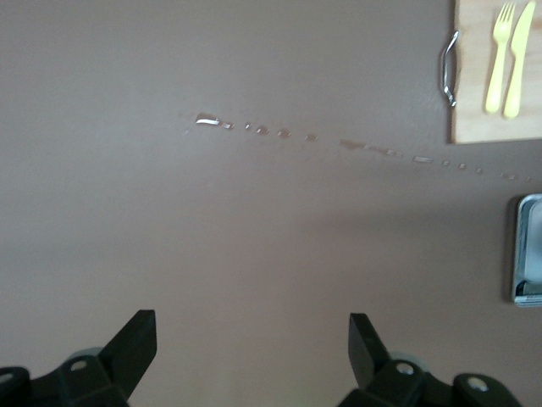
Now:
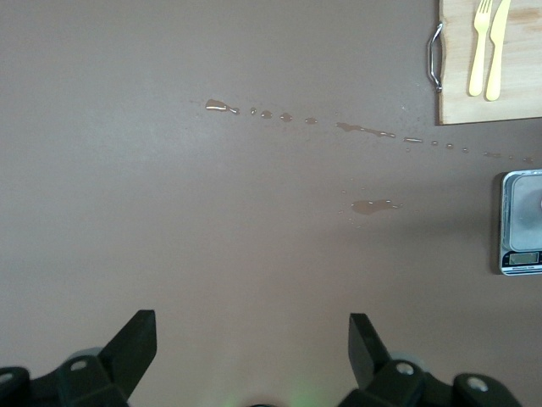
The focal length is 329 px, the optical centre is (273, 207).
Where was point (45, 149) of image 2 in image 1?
[20, 165]
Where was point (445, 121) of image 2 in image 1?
[457, 140]
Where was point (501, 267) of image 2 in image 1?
[514, 297]
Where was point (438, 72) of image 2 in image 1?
[451, 86]
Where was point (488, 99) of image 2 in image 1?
[506, 116]
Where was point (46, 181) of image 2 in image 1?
[21, 199]
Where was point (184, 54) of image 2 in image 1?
[172, 63]
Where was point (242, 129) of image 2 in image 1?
[236, 145]
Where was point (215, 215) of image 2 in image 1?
[206, 238]
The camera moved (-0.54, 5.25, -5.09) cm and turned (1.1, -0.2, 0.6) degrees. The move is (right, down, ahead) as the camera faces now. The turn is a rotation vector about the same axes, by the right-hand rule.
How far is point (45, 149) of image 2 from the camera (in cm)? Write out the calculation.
Same point in image 1: (20, 165)
Lens distortion: small
Without the rotation = (20, 165) rotated by (-1.1, 0.2, -0.6) degrees = (22, 174)
Disparity in y = 174 - 149 = 25 px
Pixels from centre = 174 - 207 = -33 px
Depth = (focal length × move down - pixels from centre × move ahead) / disparity = (329 × 5.25 - (-33) × (-5.09)) / 25 = (1727.25 - 167.97) / 25 = 1559.28 / 25 = 62.4 cm
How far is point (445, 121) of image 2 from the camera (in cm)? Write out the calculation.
Same point in image 1: (457, 140)
Lens distortion: small
Without the rotation = (457, 140) rotated by (-1.1, 0.2, -0.6) degrees = (457, 145)
Disparity in y = 145 - 121 = 24 px
Pixels from centre = 145 - 207 = -62 px
Depth = (focal length × move down - pixels from centre × move ahead) / disparity = (329 × 5.25 - (-62) × (-5.09)) / 24 = (1727.25 - 315.58) / 24 = 1411.67 / 24 = 58.8 cm
